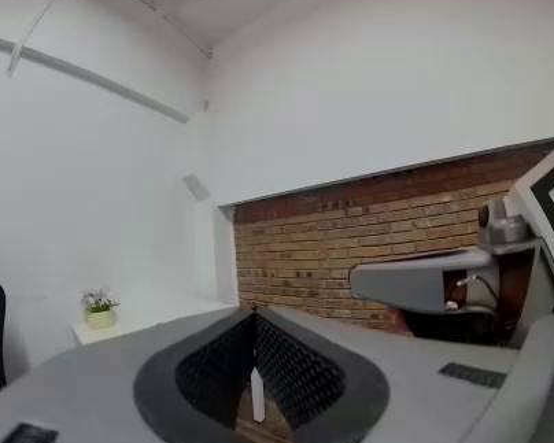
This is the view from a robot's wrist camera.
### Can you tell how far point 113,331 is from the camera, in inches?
29 in

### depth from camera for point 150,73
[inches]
46 in

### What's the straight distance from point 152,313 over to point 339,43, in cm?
212 cm

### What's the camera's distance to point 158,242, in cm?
124 cm

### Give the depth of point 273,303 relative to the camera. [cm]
145 cm

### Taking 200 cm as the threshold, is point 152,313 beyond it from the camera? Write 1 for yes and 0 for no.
0

